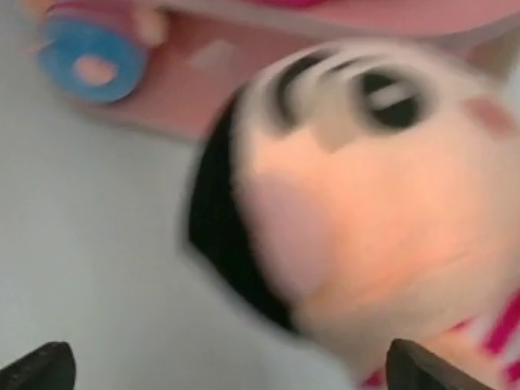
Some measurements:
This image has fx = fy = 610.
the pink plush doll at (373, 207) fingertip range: 5.1 cm.
